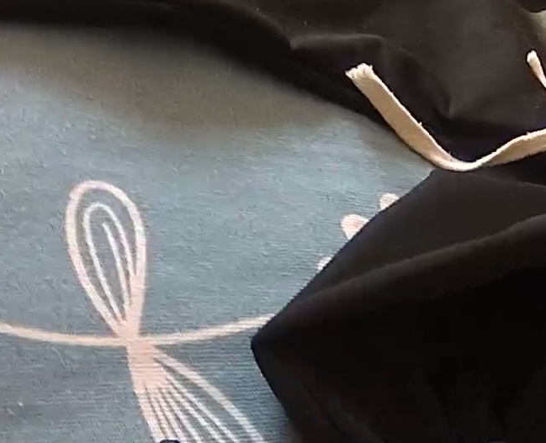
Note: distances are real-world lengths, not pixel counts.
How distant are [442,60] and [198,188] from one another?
0.527 feet

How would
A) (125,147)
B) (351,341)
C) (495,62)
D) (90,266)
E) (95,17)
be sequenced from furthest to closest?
1. (495,62)
2. (95,17)
3. (125,147)
4. (90,266)
5. (351,341)

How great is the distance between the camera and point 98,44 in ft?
0.846

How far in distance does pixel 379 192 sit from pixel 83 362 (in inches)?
5.37

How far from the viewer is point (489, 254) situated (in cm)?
16.4

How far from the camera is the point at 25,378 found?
174 mm

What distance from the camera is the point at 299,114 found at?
267 millimetres

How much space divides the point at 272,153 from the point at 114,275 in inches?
3.29

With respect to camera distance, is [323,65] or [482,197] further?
[323,65]

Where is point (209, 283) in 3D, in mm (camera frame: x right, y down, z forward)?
(-21, 21, 209)

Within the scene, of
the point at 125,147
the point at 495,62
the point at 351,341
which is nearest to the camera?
the point at 351,341

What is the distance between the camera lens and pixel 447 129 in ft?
0.939

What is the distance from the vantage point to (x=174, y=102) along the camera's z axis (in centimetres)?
25.0

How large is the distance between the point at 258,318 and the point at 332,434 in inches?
1.97

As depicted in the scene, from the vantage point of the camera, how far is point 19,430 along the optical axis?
165 millimetres

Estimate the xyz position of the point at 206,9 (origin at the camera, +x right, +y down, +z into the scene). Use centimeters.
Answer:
(-3.0, -9.4, 26.6)

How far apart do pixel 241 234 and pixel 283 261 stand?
18 millimetres

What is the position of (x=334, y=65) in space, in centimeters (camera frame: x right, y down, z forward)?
(2.7, -7.1, 27.8)

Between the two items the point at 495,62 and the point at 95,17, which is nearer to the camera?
the point at 95,17

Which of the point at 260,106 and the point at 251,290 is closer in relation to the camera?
the point at 251,290

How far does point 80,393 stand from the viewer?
0.579 ft

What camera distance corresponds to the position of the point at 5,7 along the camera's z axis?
250 millimetres

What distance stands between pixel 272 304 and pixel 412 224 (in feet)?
0.188
